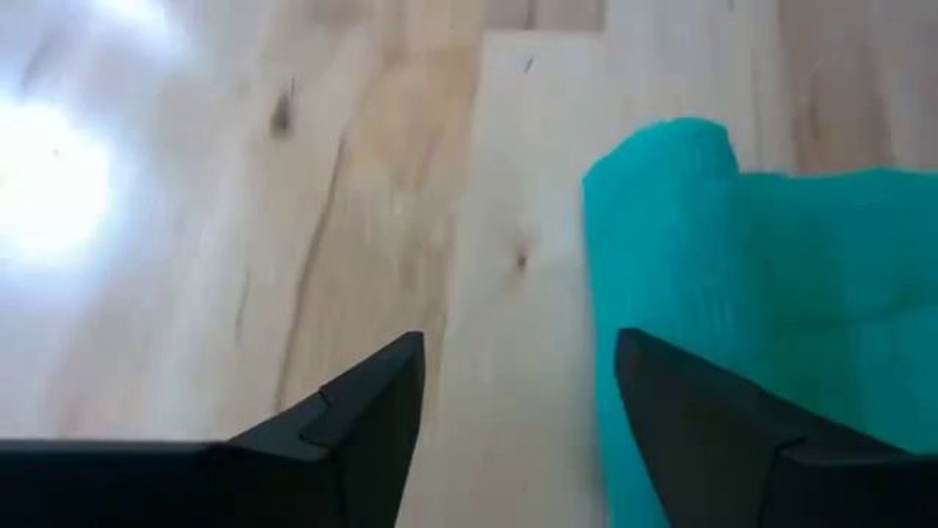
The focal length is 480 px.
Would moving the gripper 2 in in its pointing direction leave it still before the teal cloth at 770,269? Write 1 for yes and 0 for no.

0

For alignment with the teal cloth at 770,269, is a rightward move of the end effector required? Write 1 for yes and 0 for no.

1

